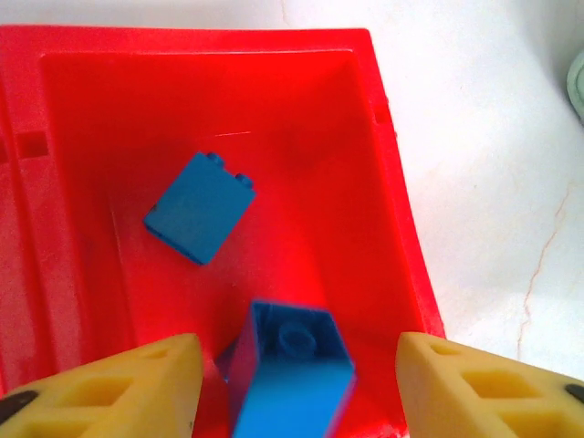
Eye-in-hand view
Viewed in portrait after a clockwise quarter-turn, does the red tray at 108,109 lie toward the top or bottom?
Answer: top
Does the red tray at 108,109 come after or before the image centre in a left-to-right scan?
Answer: before
